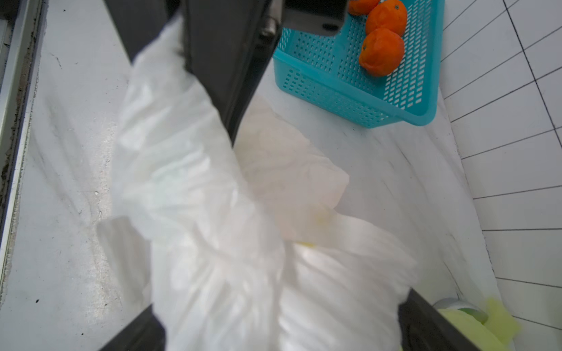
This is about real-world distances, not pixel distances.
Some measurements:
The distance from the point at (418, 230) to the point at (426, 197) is 6 centimeters.
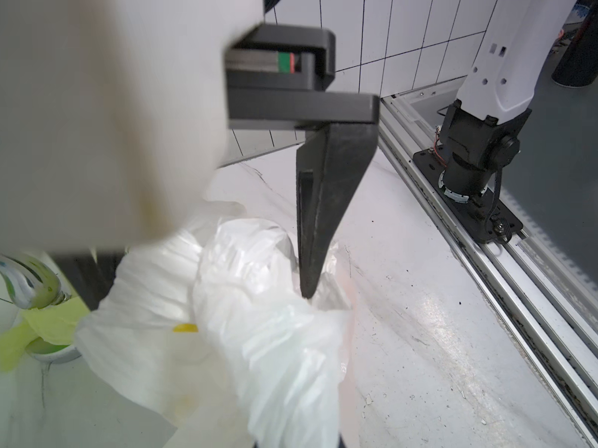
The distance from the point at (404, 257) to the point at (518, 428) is 20 centimeters.
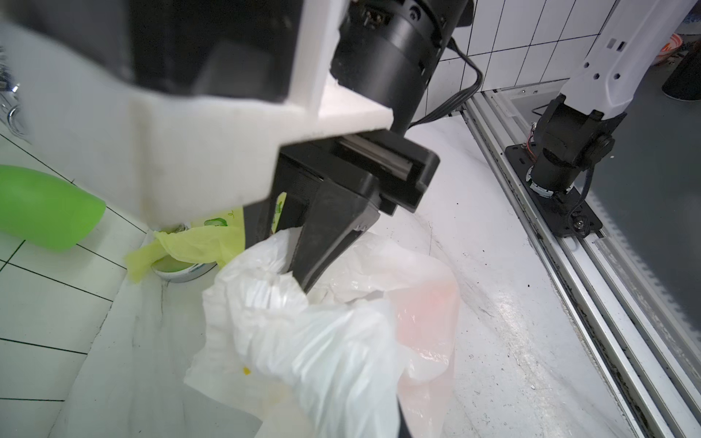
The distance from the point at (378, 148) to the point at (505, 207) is 40 centimeters.
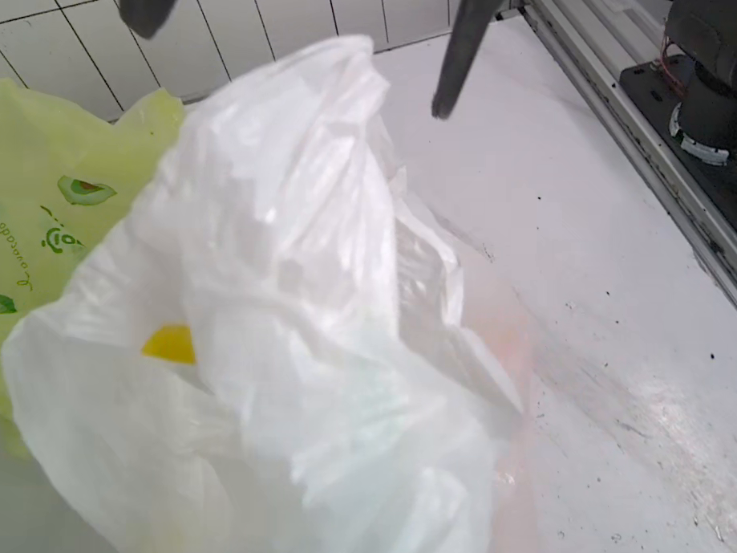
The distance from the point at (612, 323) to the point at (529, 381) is 7 centimeters.
